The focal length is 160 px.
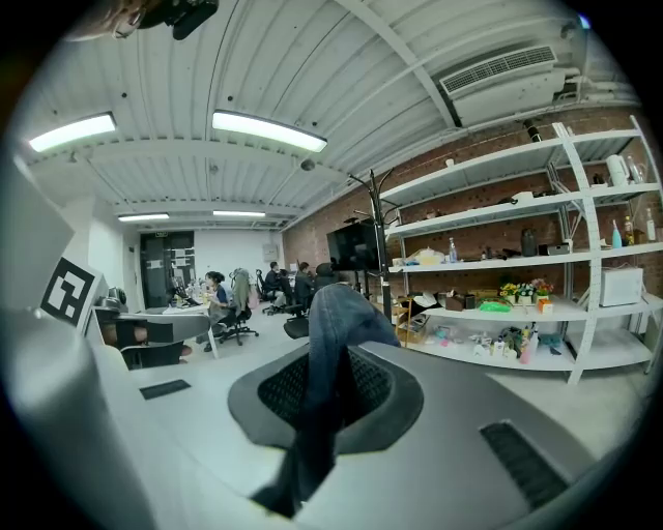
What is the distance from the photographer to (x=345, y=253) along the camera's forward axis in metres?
2.453

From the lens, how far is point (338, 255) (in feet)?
8.529

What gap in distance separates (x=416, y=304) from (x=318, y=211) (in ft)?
10.031

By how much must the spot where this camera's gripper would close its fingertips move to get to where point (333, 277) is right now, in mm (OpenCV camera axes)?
(19, 133, 1712)

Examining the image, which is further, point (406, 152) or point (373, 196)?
point (406, 152)

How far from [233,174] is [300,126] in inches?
60.40

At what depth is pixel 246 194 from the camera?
3067 millimetres

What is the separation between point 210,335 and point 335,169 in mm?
3299

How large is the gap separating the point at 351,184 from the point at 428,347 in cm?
266.5

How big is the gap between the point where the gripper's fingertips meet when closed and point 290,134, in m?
1.848

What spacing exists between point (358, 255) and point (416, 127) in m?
2.025

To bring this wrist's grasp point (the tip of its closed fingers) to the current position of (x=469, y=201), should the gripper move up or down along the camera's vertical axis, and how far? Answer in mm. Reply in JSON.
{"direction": "up", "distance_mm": 751}

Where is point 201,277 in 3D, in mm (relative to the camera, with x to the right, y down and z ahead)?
(-4129, 504, 4099)

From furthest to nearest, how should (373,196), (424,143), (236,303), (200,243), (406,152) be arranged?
(200,243), (236,303), (406,152), (424,143), (373,196)

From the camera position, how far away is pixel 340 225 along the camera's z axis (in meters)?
3.175

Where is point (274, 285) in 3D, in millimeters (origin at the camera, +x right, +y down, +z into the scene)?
(-1389, 555, 3595)

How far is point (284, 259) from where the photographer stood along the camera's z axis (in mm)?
5600

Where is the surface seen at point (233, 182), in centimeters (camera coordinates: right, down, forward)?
(-189.9, -153.5, 254.0)

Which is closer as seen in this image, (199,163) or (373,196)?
(373,196)

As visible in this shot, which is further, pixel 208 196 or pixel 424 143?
pixel 208 196

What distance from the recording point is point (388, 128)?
5.506ft

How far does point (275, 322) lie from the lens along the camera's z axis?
304.9 centimetres

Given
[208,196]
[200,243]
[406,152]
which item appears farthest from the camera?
[200,243]

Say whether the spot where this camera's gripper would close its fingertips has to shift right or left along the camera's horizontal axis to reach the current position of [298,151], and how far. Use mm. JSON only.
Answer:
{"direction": "left", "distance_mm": 494}

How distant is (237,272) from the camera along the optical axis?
7.536ft

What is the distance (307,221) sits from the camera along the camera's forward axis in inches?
164.33

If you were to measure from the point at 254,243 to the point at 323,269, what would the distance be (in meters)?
4.149
